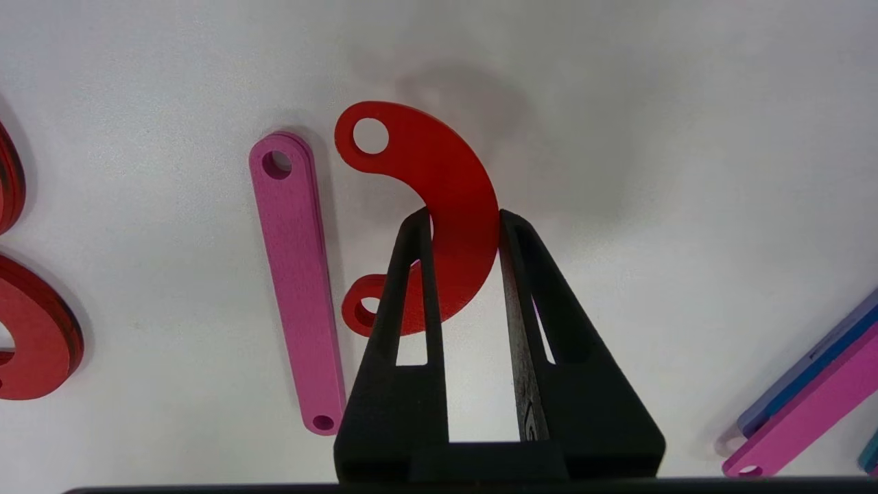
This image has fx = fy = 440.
For the pink strip at (288, 201) versus the red C-shaped curve at (428, 158), closer to the camera is the red C-shaped curve.
The real width of the pink strip at (288, 201) is roughly 2.0 cm.
distance from the pink strip at (288, 201) to the red C-shaped curve at (428, 158) is roughly 5.1 cm
